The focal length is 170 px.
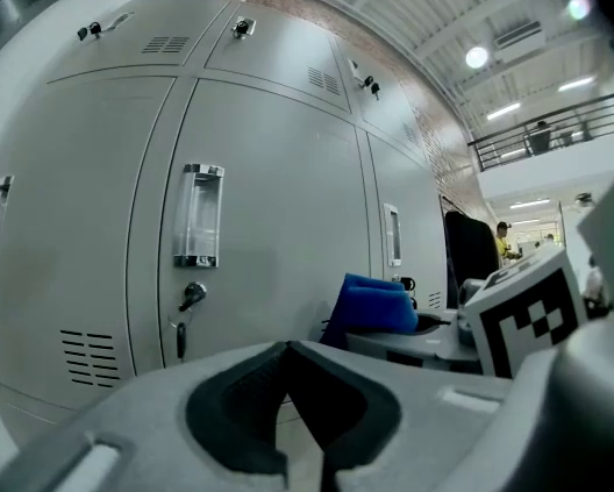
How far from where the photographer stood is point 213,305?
14.6 centimetres

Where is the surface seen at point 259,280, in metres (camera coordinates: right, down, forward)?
(-0.048, 0.036, 0.172)

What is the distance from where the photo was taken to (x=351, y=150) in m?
0.271

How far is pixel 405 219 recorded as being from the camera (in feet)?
1.037

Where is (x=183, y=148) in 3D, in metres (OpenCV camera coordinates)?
(-0.129, -0.108, 0.149)

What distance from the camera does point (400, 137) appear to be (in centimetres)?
37.5

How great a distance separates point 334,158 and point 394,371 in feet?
0.853

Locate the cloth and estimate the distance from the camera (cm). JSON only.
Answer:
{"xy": [376, 307], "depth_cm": 15.2}

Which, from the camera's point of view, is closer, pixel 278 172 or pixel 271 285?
pixel 271 285

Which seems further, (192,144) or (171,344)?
(192,144)

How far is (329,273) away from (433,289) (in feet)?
0.965

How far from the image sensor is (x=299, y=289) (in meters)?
0.192

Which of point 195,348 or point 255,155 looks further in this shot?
point 255,155

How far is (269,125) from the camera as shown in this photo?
8.03 inches

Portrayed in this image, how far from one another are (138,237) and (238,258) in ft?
0.325

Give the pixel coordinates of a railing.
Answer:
(556, 135)

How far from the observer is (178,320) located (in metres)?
0.128

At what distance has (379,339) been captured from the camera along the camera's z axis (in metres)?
0.133

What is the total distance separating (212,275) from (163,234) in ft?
0.200

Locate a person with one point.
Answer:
(501, 242)
